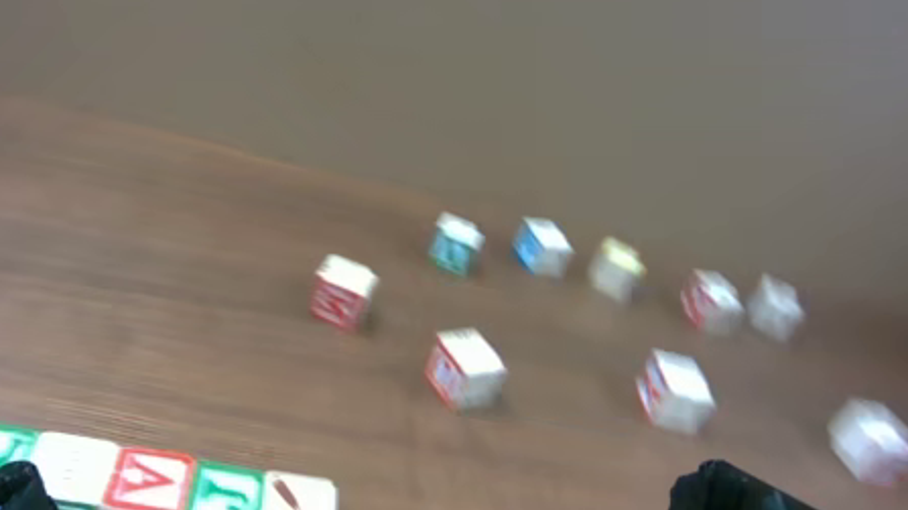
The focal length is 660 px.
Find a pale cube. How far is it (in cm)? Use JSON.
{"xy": [677, 397], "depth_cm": 41.3}
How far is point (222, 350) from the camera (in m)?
0.373
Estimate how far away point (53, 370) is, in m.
0.326
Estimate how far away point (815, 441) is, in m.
0.458
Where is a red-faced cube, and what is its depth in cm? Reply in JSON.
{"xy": [346, 281], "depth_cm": 41.2}
